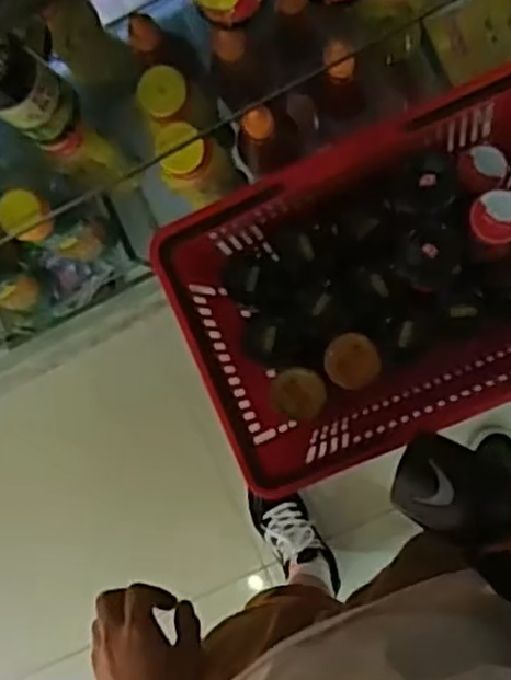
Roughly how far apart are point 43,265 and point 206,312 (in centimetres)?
41.1

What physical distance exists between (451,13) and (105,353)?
88.5 centimetres

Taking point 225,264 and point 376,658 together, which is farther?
point 225,264

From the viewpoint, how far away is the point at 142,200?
1.346 metres

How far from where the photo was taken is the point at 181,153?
880mm

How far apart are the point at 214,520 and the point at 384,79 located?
32.58 inches

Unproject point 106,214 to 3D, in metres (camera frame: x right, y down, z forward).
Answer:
(-0.206, -0.173, 1.160)

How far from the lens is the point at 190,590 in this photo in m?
1.528

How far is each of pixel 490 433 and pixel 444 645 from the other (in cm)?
108.6

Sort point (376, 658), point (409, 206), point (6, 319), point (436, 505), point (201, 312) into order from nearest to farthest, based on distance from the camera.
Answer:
point (376, 658)
point (436, 505)
point (409, 206)
point (201, 312)
point (6, 319)

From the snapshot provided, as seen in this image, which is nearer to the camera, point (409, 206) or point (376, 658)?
point (376, 658)

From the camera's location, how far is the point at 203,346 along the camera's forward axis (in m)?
0.932

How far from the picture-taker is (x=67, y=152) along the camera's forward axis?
3.020ft

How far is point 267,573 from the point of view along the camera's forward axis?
152.5 cm

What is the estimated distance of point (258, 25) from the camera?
3.033ft

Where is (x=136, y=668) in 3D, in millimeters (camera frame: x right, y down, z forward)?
(-90, 249, 602)

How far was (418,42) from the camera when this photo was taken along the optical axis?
109.5cm

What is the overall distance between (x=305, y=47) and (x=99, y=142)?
0.266m

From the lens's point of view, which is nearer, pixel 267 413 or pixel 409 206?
pixel 409 206

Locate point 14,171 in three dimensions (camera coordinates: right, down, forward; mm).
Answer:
(-390, -271, 1368)

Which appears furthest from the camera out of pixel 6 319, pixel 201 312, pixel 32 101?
pixel 6 319

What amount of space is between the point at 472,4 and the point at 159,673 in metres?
0.999

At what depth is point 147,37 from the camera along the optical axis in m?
0.922
